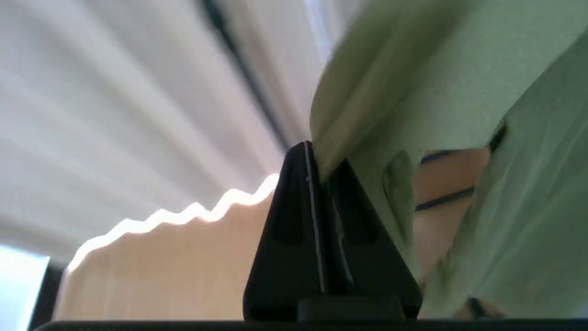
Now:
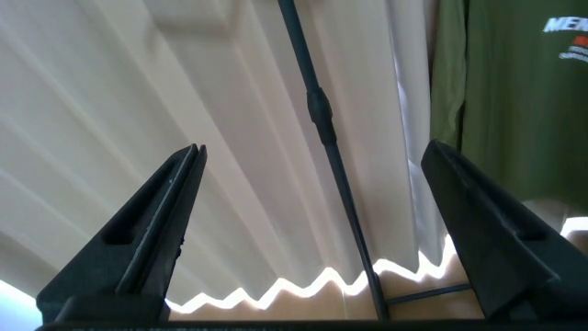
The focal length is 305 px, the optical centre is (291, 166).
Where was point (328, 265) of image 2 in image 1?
[271, 173]
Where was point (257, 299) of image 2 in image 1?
[209, 210]
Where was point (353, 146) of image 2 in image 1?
[273, 53]
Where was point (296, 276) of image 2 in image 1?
[242, 186]
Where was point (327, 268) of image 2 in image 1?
[270, 175]
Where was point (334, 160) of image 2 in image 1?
[242, 67]
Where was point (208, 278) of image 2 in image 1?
[157, 198]
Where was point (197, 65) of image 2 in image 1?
out of view
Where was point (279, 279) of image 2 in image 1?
[228, 190]
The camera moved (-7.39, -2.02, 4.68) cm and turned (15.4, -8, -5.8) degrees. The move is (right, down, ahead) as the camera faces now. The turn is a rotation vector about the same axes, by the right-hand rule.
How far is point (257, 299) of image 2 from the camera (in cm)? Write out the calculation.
In image 1: (209, 210)
Lens distortion: small
Corrected for the turn = (209, 210) rotated by (-15.4, 8, 5.8) degrees = (241, 289)
Shift in x = 241 − 257 = -16 px
Pixels from centre = 241 − 291 = -50 px
Depth = (focal length × move right − pixels from centre × move ahead) ÷ shift = (305 × (-7.39) − (-50) × 4.68) ÷ (-16) = (-2253.95 − (-234)) ÷ (-16) = -2019.95 ÷ (-16) = 126.2 cm
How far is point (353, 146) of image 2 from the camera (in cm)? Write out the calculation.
In image 1: (273, 53)
Lens distortion: small
Corrected for the turn = (273, 53) rotated by (-15.4, 8, 5.8) degrees = (323, 140)
Shift in x = 323 − 353 = -30 px
Pixels from centre = 323 − 291 = 32 px
Depth = (focal length × move right − pixels from centre × move ahead) ÷ shift = (305 × (-7.39) − 32 × 4.68) ÷ (-30) = (-2253.95 − 149.76) ÷ (-30) = -2403.71 ÷ (-30) = 80.1 cm
